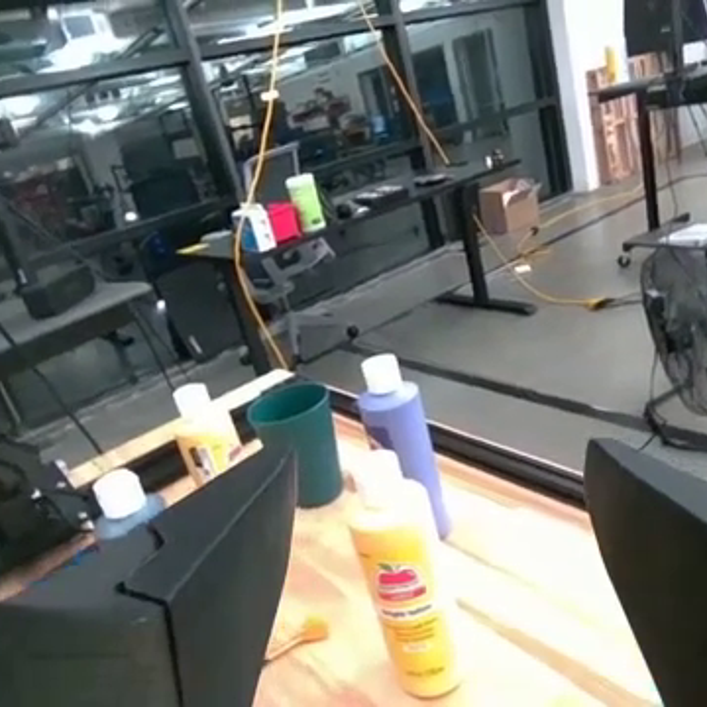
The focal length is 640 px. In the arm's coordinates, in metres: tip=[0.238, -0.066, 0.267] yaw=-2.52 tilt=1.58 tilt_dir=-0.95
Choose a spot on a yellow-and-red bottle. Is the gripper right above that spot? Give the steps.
Yellow-and-red bottle: pixel (389, 527)
Spot straight below the gripper: below the image
Gap right in the image ≈ -0.054 m
Gap up in the image ≈ 0.205 m
Image right, in the arm's axes = (cos(yaw), sin(yaw)) = (cos(-2.52), sin(-2.52)) = (-0.813, -0.582)
Image up, in the arm's axes = (-sin(yaw), cos(yaw)) = (0.582, -0.813)
Move = gap right × image right + gap up × image up = -0.054 × (-0.813, -0.582) + 0.205 × (0.582, -0.813) = (0.163, -0.135) m
New position = tip + move = (0.238, -0.066) + (0.163, -0.135) = (0.401, -0.201) m
Distance to move = √(0.163² + (-0.135)²) = 0.212 m
Lined up (within 0.02 m)? 0.212 ≥ 0.02, so no
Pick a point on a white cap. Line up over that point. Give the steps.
White cap: pixel (118, 491)
Spot straight below the gripper: below the image
Gap right in the image ≈ -0.231 m
Gap up in the image ≈ 0.266 m
Image right, in the arm's axes = (cos(yaw), sin(yaw)) = (cos(-2.52), sin(-2.52)) = (-0.813, -0.582)
Image up, in the arm's axes = (-sin(yaw), cos(yaw)) = (0.582, -0.813)
Move = gap right × image right + gap up × image up = -0.231 × (-0.813, -0.582) + 0.266 × (0.582, -0.813) = (0.343, -0.082) m
New position = tip + move = (0.238, -0.066) + (0.343, -0.082) = (0.581, -0.148) m
Distance to move = √(0.343² + (-0.082)²) = 0.353 m
Lined up before the move (within 0.02 m)? 0.353 ≥ 0.02, so no
